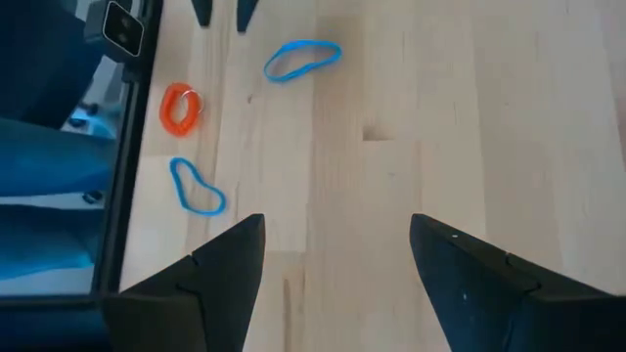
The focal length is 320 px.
<question>What is the depth value of the point at column 364, row 237?</question>
<answer>0.261 m</answer>
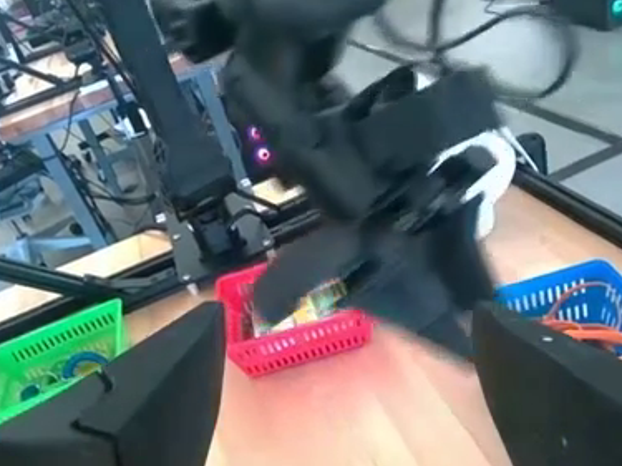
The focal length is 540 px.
<question>What is the depth value of the point at column 393, row 291?</question>
<answer>0.262 m</answer>
